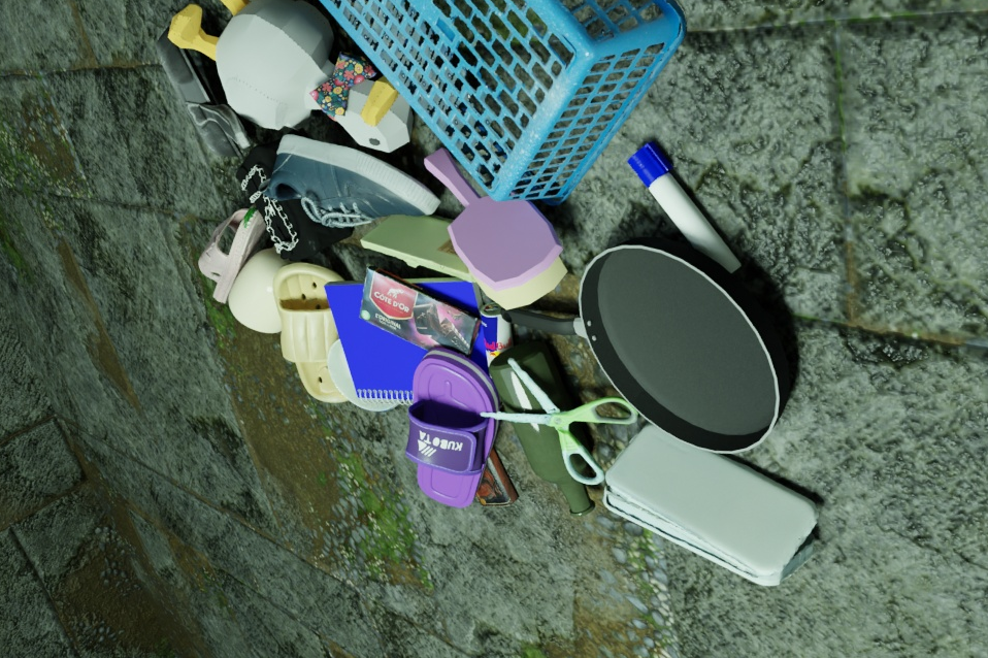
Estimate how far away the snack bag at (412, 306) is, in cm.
112.2
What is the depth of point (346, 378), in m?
1.236
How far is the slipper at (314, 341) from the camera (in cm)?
131.6
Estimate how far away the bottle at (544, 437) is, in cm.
107.4
